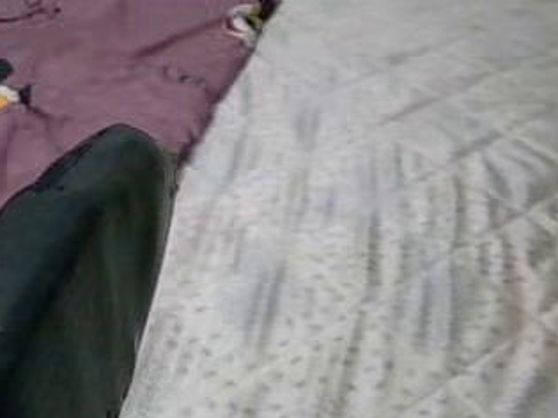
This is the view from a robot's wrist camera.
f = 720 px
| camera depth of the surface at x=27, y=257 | 7 cm. |
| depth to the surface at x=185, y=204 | 70 cm. |
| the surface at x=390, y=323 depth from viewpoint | 57 cm. |
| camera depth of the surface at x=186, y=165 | 74 cm. |
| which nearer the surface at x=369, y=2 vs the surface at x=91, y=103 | The surface at x=91, y=103. |
